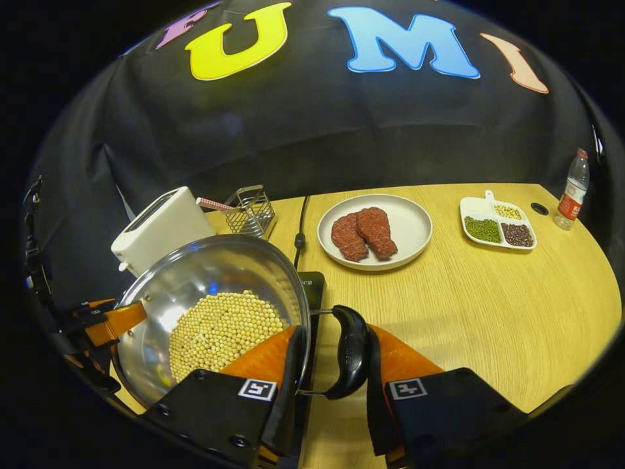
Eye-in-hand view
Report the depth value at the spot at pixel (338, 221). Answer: 388 mm
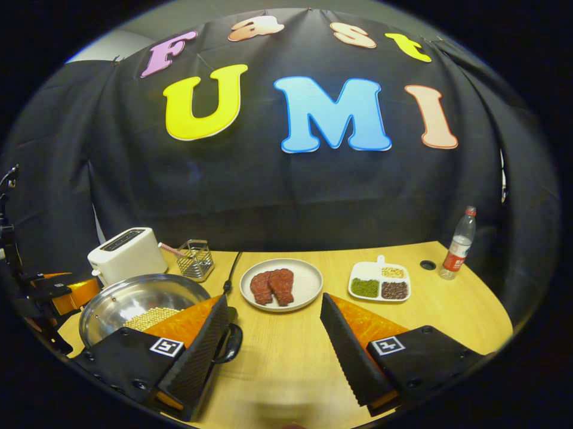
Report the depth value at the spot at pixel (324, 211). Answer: 608 mm
